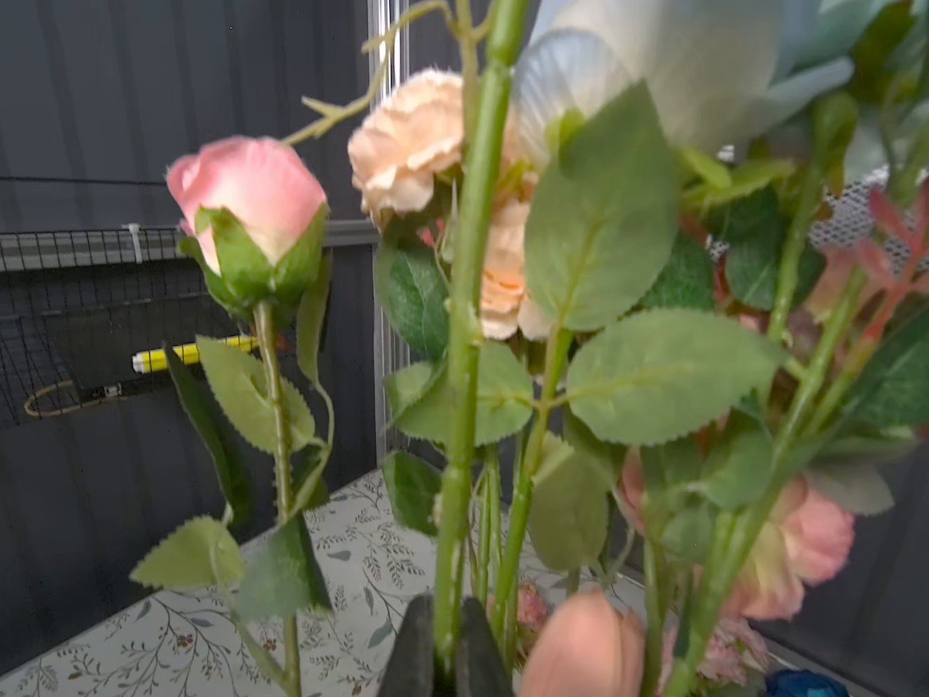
### If a tool sweeps the leaf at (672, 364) rightward in the camera image, does the leaf get closer to the pink rose at (243, 174)?
no

### If the camera image were flipped horizontally, on which side of the leaf would the pink rose at (243, 174) appear, right or left?
right

### For a loop over y counting down from height-1 in top-left-origin pixel coordinates, which is reached first, the pink rose at (243, 174) or the leaf?
the leaf

